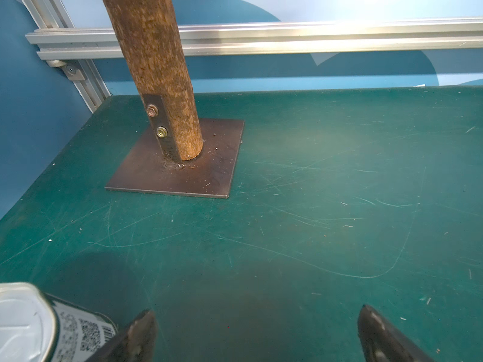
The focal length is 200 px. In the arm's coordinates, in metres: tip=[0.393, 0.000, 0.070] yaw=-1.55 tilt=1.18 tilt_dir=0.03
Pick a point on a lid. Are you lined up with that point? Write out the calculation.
Lid: pixel (15, 321)
Where the gripper would land if lowered straight down: (255, 336)
Gap right in the picture ~ -0.119 m
Gap up in the picture ~ -0.003 m
Picture right, in the arm's axes = (cos(yaw), sin(yaw)) = (cos(-1.55), sin(-1.55)) = (0.021, -1.000)
Picture up, in the arm's axes = (-sin(yaw), cos(yaw)) = (1.000, 0.021)
Move = gap right * picture right + gap up * picture up = -0.119 * (0.021, -1.000) + (-0.003) * (1.000, 0.021) = (-0.005, 0.119) m
Goal = tip + move = (0.393, 0.000) + (-0.005, 0.119) = (0.388, 0.119) m
Length of the move = sqrt((-0.005)**2 + 0.119**2) = 0.119 m
Lined up (within 0.02 m)? 0.119 >= 0.02, so no
